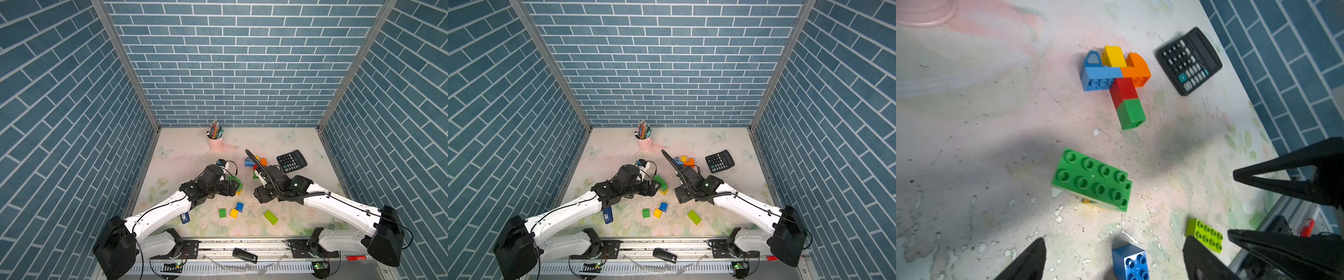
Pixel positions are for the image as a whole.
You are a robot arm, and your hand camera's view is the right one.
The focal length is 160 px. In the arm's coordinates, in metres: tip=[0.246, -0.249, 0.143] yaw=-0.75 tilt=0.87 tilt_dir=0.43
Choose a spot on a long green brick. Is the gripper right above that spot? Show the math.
Long green brick: at (1092, 179)
Where the gripper would land: (1074, 220)
Error right in the picture: about -0.005 m, after correcting for the viewing angle (in raw pixels, the point is right of the landing spot)
Error up in the picture: about 0.039 m
Picture right, in the arm's axes = (cos(yaw), sin(yaw)) = (cos(-0.75), sin(-0.75)) = (0.732, -0.682)
Picture up, in the arm's axes = (-sin(yaw), cos(yaw)) = (0.682, 0.732)
Move = error right * picture right + error up * picture up = -0.005 * (0.732, -0.682) + 0.039 * (0.682, 0.732) = (0.023, 0.032) m
Target = tip + move = (0.246, -0.249) + (0.023, 0.032) = (0.269, -0.217) m
Distance to move = sqrt(0.023^2 + 0.032^2) = 0.039 m
Lined up (within 0.02 m)? 0.039 >= 0.02, so no
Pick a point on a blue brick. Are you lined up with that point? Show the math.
Blue brick: at (1130, 263)
Where the gripper would land: (1074, 220)
Error right in the picture: about 0.064 m
Error up in the picture: about -0.044 m
Picture right, in the arm's axes = (cos(yaw), sin(yaw)) = (cos(-0.75), sin(-0.75)) = (0.732, -0.682)
Picture up, in the arm's axes = (-sin(yaw), cos(yaw)) = (0.682, 0.732)
Move = error right * picture right + error up * picture up = 0.064 * (0.732, -0.682) + (-0.044) * (0.682, 0.732) = (0.017, -0.076) m
Target = tip + move = (0.246, -0.249) + (0.017, -0.076) = (0.263, -0.325) m
Distance to move = sqrt(0.017^2 + (-0.076)^2) = 0.078 m
Lined up (within 0.02 m)? 0.078 >= 0.02, so no
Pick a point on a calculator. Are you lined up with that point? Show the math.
Calculator: at (1189, 60)
Where the gripper would land: (1074, 220)
Error right in the picture: about 0.240 m
Error up in the picture: about 0.323 m
Picture right, in the arm's axes = (cos(yaw), sin(yaw)) = (cos(-0.75), sin(-0.75)) = (0.732, -0.682)
Picture up, in the arm's axes = (-sin(yaw), cos(yaw)) = (0.682, 0.732)
Move = error right * picture right + error up * picture up = 0.240 * (0.732, -0.682) + 0.323 * (0.682, 0.732) = (0.396, 0.073) m
Target = tip + move = (0.246, -0.249) + (0.396, 0.073) = (0.642, -0.176) m
Distance to move = sqrt(0.396^2 + 0.073^2) = 0.403 m
Lined up (within 0.02 m)? 0.403 >= 0.02, so no
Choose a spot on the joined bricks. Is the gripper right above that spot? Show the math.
Joined bricks: at (1124, 89)
Where the gripper would land: (1074, 220)
Error right in the picture: about 0.061 m
Error up in the picture: about 0.190 m
Picture right, in the arm's axes = (cos(yaw), sin(yaw)) = (cos(-0.75), sin(-0.75)) = (0.732, -0.682)
Picture up, in the arm's axes = (-sin(yaw), cos(yaw)) = (0.682, 0.732)
Move = error right * picture right + error up * picture up = 0.061 * (0.732, -0.682) + 0.190 * (0.682, 0.732) = (0.174, 0.097) m
Target = tip + move = (0.246, -0.249) + (0.174, 0.097) = (0.420, -0.152) m
Distance to move = sqrt(0.174^2 + 0.097^2) = 0.199 m
Lined up (within 0.02 m)? 0.199 >= 0.02, so no
